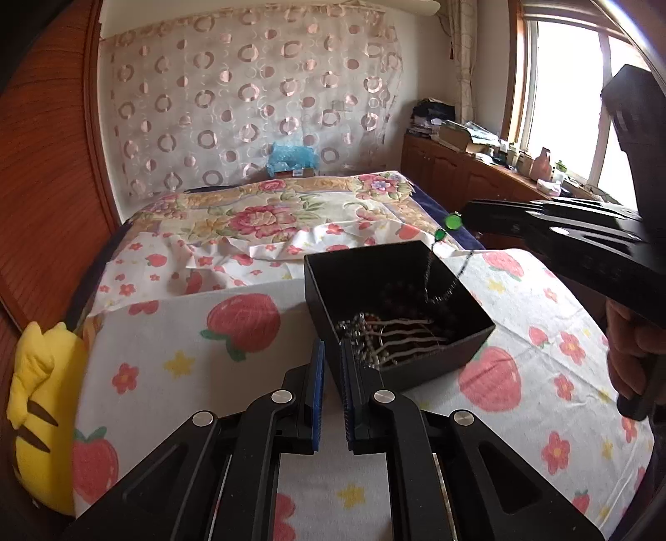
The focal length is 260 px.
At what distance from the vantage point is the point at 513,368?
20.2cm

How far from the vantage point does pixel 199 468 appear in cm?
4.6

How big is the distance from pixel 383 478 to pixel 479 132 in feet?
6.136

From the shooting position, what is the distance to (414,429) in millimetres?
62

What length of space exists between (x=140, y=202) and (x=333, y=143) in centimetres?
163.9

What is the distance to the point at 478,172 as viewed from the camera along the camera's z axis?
1307mm

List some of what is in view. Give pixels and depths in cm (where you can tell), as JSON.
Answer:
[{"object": "black open box", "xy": [398, 333], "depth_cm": 21.8}, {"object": "floral quilt", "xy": [271, 216], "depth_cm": 99.9}, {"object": "chain", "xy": [441, 286]}, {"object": "yellow plush toy", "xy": [41, 415]}]

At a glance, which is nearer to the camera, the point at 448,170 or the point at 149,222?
the point at 149,222

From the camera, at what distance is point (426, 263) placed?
250mm

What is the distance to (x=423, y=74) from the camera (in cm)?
153.5

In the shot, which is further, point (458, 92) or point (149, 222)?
point (458, 92)

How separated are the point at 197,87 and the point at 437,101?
6.013 ft

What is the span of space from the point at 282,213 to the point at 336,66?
1.383 metres

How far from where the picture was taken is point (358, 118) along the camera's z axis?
1.704 m

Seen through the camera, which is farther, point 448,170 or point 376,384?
point 448,170

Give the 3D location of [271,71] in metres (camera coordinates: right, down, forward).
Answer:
(-0.435, -1.497, 1.315)

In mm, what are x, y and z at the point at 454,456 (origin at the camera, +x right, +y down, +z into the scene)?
(35, 49, 55)

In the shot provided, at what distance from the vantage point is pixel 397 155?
200.5 centimetres
